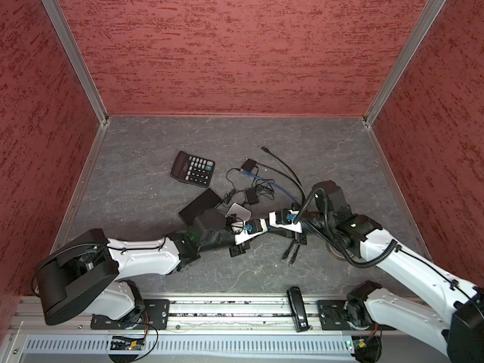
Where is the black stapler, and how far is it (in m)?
(296, 301), 0.745 m
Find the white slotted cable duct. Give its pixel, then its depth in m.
(55, 345), 0.712 m
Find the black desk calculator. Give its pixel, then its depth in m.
(187, 168), 1.036 m
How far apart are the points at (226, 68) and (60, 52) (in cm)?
58.6
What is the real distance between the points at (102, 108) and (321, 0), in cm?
95.8
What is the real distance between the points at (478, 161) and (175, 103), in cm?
103.3
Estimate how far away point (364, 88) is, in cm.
116.0
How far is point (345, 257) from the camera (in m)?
0.567
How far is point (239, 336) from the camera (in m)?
0.727
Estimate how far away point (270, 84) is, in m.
1.141
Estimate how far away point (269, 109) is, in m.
1.256
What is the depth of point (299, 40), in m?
0.987
